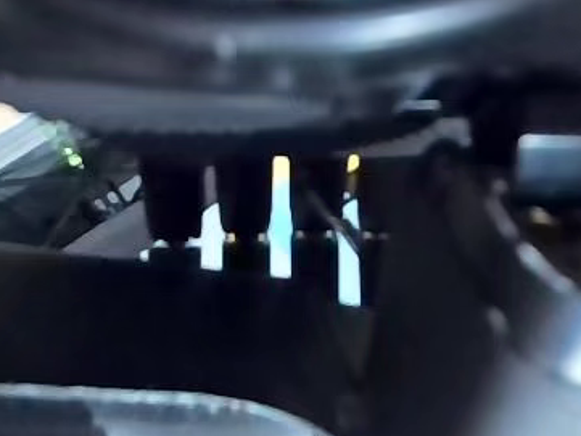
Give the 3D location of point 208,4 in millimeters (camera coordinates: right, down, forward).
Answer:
(-8, -20, 47)

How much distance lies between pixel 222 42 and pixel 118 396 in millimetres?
49

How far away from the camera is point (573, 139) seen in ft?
0.166

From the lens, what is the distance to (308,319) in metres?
0.080

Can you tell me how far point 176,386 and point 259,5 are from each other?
0.050 meters

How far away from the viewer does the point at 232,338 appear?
0.244 feet

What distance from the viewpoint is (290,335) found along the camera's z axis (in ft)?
0.256

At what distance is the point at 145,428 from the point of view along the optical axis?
0.083 m

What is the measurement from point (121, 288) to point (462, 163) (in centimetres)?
5.4

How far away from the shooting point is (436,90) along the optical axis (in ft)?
0.179

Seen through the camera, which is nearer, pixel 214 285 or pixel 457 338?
pixel 457 338

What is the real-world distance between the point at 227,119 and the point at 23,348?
45mm

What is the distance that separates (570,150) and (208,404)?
0.058 meters

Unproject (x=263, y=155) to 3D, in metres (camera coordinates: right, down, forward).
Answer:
(-0.005, -0.010, 0.080)

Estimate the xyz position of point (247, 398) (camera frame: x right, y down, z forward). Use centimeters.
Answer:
(-0.7, 2.7, 6.9)

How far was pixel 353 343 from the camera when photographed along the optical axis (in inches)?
3.12

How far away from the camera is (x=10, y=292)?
0.238 ft

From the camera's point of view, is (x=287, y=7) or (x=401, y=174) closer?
(x=287, y=7)

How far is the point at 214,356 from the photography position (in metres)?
0.072

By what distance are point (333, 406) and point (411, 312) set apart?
0.021 meters

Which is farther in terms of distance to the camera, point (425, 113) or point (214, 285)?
point (214, 285)
